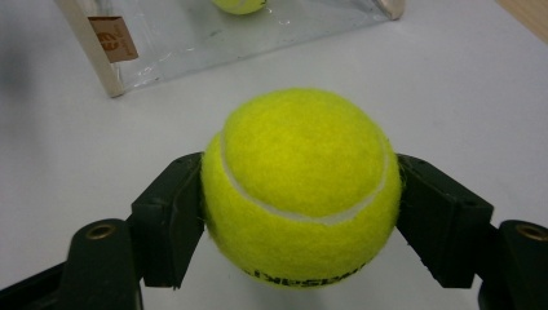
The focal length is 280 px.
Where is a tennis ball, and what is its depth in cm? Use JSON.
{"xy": [301, 182], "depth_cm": 5.6}
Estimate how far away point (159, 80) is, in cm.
20.9
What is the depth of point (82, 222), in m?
0.16
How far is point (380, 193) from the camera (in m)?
0.06
